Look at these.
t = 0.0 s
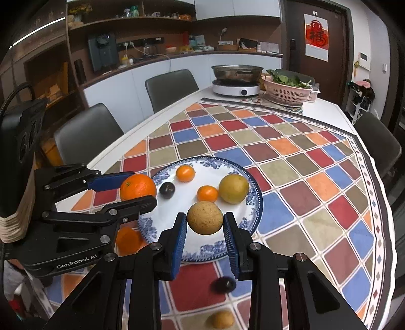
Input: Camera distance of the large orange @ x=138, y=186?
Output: 143 millimetres
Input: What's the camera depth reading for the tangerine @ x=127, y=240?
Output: 192 millimetres
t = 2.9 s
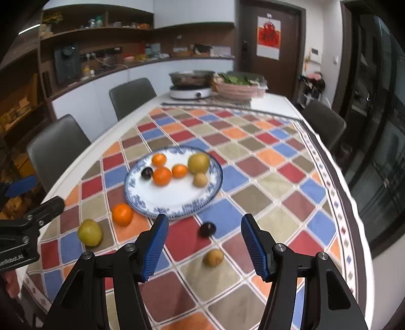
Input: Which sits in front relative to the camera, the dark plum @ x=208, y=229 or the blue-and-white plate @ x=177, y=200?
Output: the dark plum
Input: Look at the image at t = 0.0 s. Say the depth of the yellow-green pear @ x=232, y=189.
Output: 231 millimetres
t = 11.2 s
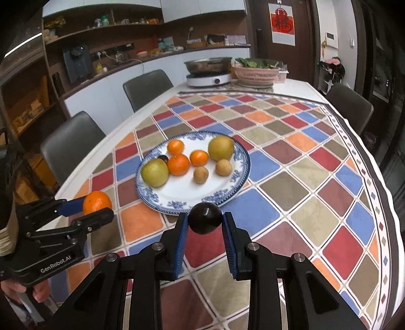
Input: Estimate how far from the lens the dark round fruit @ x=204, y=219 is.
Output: 113 millimetres
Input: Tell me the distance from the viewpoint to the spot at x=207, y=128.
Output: 395 millimetres
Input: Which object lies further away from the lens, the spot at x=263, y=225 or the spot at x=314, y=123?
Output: the spot at x=314, y=123
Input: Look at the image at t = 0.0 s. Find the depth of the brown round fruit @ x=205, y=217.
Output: 113 millimetres
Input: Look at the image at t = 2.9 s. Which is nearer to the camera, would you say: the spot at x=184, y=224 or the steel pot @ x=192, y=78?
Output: the spot at x=184, y=224
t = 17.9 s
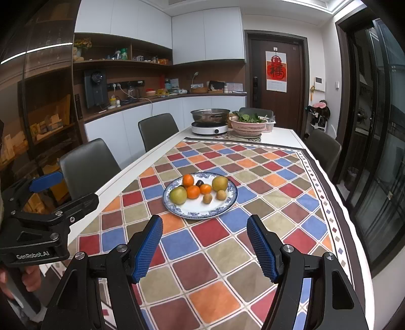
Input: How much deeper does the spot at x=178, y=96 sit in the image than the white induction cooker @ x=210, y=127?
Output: 994 millimetres
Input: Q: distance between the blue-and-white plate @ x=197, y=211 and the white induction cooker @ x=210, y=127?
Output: 668 millimetres
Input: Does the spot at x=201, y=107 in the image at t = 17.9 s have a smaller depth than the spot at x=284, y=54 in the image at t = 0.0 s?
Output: no
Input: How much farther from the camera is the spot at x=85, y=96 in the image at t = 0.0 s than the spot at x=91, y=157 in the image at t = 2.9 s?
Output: 223 millimetres
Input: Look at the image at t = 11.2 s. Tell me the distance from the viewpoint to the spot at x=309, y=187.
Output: 226 millimetres
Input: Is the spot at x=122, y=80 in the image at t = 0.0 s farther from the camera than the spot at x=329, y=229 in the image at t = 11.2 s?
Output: yes
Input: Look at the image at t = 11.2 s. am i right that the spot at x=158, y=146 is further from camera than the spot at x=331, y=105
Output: no
